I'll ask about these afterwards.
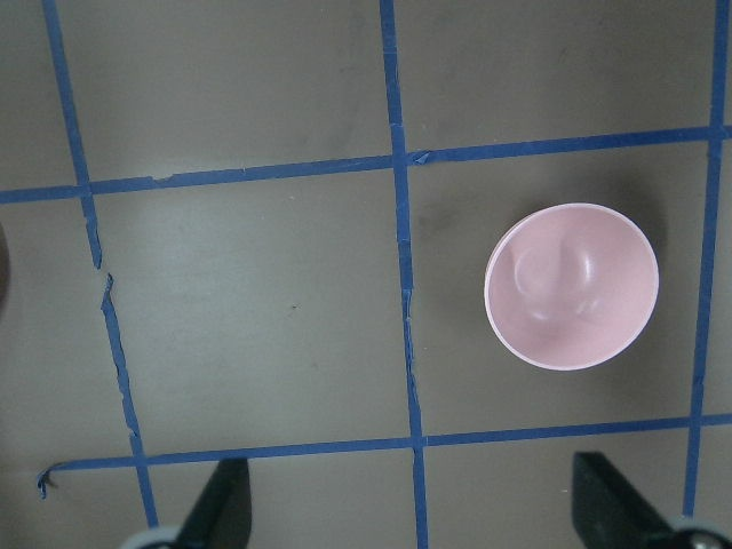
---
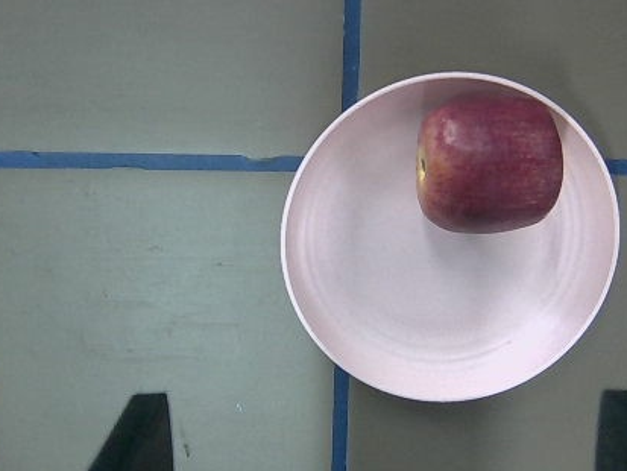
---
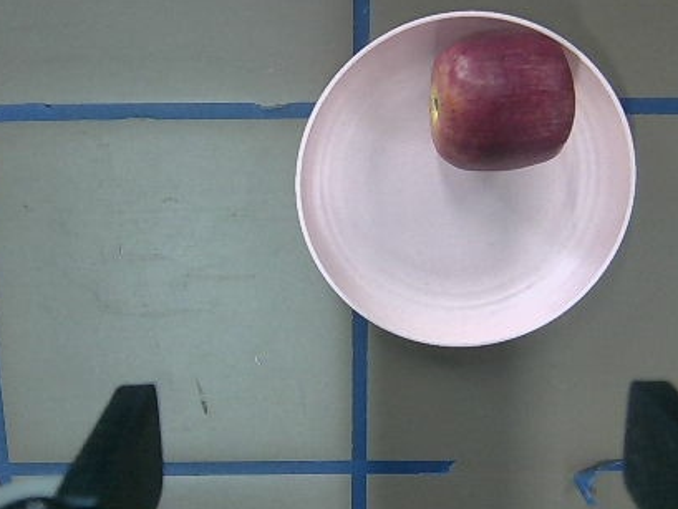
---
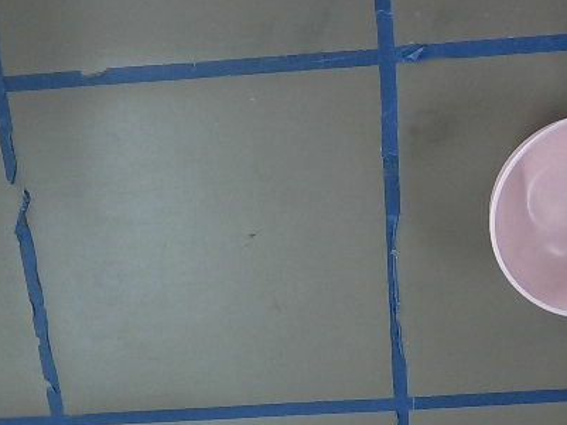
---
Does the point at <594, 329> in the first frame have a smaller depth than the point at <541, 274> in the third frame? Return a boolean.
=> True
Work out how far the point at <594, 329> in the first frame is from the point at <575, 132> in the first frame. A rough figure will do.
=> ~15 centimeters.
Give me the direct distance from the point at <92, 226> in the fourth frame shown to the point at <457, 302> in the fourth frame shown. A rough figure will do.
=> ~24 centimeters.
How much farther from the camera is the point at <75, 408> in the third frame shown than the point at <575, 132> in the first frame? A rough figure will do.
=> 12 centimeters.
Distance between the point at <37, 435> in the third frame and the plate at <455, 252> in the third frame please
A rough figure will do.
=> ~30 centimeters.
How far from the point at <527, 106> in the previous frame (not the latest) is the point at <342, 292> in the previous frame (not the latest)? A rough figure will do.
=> ~15 centimeters.
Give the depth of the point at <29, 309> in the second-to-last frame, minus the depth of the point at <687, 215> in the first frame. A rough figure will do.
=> 9 centimeters.
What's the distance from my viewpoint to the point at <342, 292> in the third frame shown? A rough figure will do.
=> ~46 centimeters.
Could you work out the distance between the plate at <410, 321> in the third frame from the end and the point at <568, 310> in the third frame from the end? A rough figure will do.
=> ~10 centimeters.
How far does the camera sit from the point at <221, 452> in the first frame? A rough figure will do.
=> ~46 centimeters.
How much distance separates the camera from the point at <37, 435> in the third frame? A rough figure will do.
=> ~52 centimeters.
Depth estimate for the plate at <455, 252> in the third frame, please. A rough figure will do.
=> ~48 centimeters.
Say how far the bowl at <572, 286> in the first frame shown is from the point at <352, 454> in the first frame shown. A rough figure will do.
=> ~23 centimeters.
